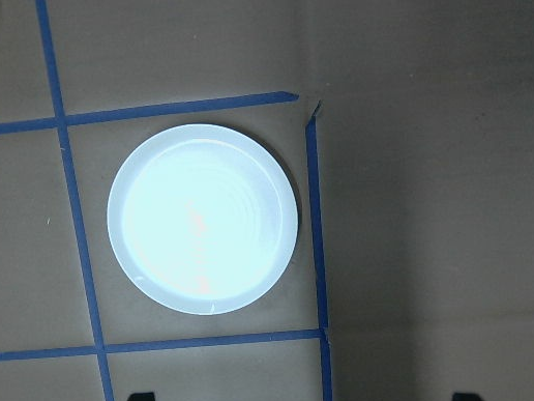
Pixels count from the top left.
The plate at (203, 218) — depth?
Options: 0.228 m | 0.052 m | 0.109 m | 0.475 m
0.475 m
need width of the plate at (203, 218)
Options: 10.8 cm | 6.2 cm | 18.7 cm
18.7 cm
